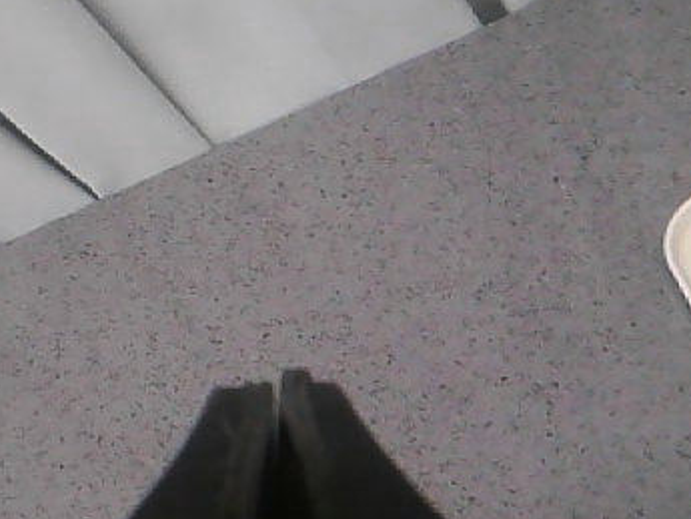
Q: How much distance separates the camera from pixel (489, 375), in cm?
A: Approximately 49.4 centimetres.
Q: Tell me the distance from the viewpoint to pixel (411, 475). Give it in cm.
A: Approximately 48.2 centimetres.
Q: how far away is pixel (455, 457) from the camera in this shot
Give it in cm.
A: Approximately 47.8 centimetres.
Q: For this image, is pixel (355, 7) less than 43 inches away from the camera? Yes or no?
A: Yes.
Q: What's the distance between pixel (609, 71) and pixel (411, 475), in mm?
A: Approximately 255 millimetres.
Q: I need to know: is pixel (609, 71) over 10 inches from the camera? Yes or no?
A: Yes.
